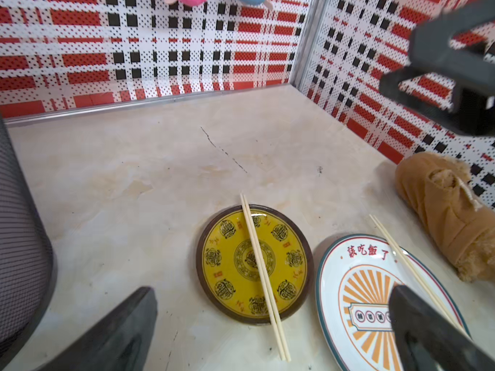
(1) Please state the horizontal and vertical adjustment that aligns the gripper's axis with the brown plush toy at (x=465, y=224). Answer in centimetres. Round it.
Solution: Right by 29 cm, down by 16 cm
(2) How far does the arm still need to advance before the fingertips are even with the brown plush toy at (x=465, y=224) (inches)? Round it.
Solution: 9 in
